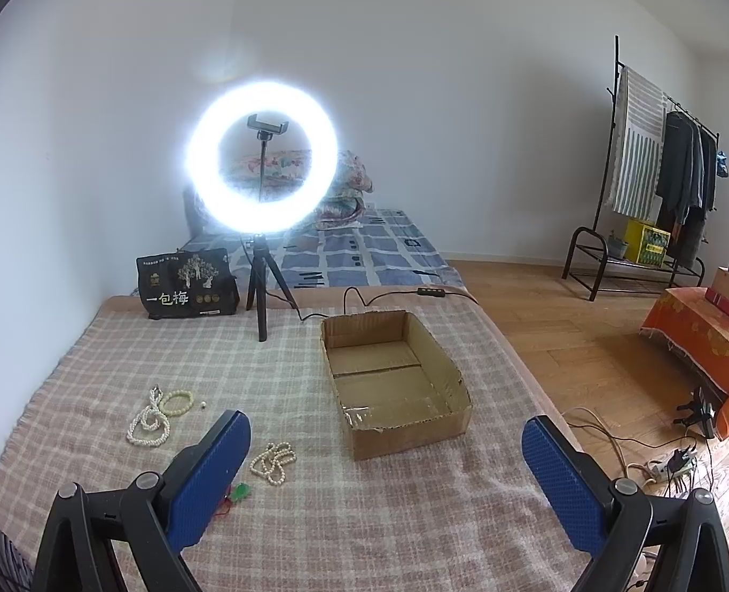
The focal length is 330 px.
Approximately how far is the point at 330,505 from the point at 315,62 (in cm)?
186.5

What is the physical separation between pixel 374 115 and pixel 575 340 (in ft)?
4.963

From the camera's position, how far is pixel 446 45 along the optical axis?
1405mm

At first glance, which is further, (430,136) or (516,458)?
(430,136)

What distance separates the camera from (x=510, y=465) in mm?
365

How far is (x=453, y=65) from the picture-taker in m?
1.468

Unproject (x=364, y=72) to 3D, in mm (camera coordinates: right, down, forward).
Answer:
(-18, -1205, 1472)

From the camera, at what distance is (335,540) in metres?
0.279

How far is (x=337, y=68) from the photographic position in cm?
145.0

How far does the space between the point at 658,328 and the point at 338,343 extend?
1593 millimetres

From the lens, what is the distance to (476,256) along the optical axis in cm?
201.7

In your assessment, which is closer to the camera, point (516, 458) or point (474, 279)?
point (516, 458)

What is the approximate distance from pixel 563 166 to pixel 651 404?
5.182 ft

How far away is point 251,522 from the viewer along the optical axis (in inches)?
11.37

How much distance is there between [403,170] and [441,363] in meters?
1.499

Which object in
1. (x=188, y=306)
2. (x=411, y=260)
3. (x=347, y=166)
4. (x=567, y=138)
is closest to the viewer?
(x=188, y=306)

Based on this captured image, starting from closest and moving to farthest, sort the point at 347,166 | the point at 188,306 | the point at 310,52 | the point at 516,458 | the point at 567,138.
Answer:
the point at 516,458 → the point at 188,306 → the point at 347,166 → the point at 310,52 → the point at 567,138

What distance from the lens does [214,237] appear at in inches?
49.86

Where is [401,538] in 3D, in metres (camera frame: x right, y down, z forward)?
(0.037, 0.260, 0.281)

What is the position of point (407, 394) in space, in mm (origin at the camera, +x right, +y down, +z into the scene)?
(66, 152, 487)

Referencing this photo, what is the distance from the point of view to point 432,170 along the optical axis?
1759 mm

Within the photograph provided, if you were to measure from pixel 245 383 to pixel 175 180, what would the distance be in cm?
100.0

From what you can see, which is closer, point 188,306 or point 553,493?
point 553,493
